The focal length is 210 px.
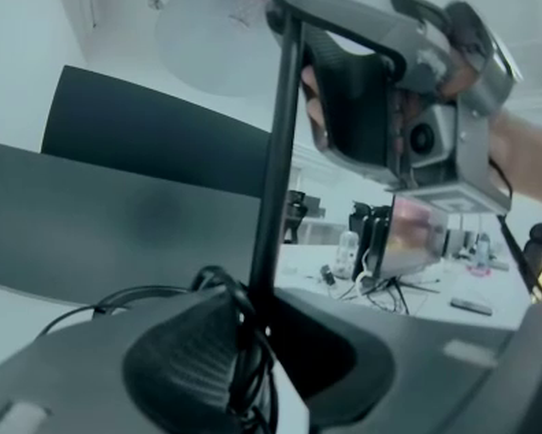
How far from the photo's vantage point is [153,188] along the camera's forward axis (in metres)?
0.308

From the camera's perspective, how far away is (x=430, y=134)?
0.327 feet

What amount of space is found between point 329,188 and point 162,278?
4.890 m

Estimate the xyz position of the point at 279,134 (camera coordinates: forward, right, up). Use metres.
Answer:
(0.097, 0.005, 0.040)

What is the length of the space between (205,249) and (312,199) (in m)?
4.201

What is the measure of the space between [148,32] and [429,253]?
168.52 inches

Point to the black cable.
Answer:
(248, 371)

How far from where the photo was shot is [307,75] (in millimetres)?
116

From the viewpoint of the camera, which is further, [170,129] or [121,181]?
[170,129]

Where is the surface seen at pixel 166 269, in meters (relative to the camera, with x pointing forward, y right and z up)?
(0.345, -0.187, -0.099)

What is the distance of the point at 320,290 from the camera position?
65.4 cm

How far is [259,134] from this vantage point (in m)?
0.596

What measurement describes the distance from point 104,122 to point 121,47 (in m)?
3.467

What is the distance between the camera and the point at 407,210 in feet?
1.727

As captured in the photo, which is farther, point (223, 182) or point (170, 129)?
point (223, 182)

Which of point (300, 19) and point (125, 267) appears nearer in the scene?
point (300, 19)

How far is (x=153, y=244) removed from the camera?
0.325 meters

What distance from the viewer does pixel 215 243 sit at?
0.384 m
